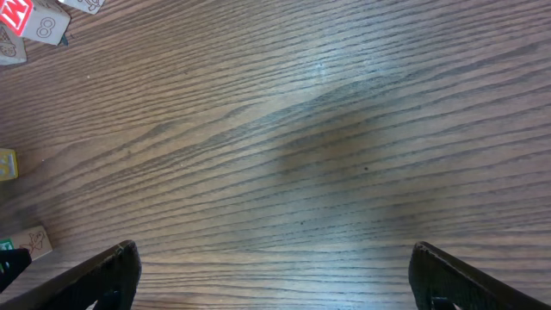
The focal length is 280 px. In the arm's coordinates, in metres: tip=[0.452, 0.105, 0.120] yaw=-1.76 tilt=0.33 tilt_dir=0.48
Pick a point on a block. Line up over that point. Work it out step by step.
Block: pixel (15, 56)
Spot straight below the gripper: (307, 172)
Offset right in the picture ≈ -0.270 m
Offset up in the picture ≈ 0.095 m
Picture right, in the arm's axes = (cos(yaw), sin(yaw)) = (cos(-1.76), sin(-1.76)) = (-0.188, -0.982)
Picture up, in the arm's axes = (-sin(yaw), cos(yaw)) = (0.982, -0.188)
Move = offset right × picture right + offset up × picture up = -0.270 × (-0.188, -0.982) + 0.095 × (0.982, -0.188) = (0.144, 0.247) m
Target = tip + move = (0.452, 0.105) + (0.144, 0.247) = (0.596, 0.352) m
Length of the move = √(0.144² + 0.247²) = 0.286 m
Lined up to begin with (within 0.02 m)? 0.286 ≥ 0.02, so no
